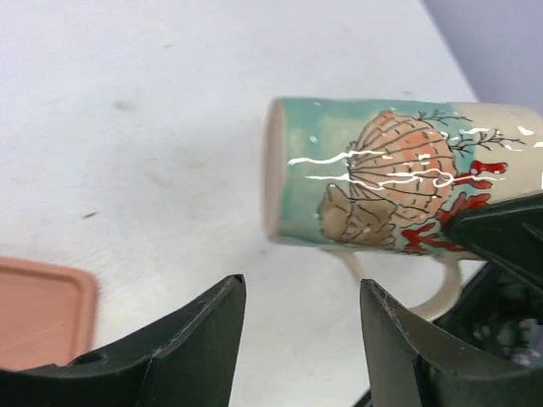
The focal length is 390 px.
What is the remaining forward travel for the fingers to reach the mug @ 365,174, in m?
approximately 0.05 meters
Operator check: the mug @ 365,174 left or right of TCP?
right
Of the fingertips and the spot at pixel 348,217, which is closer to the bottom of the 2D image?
the fingertips
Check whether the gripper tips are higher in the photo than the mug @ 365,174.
no
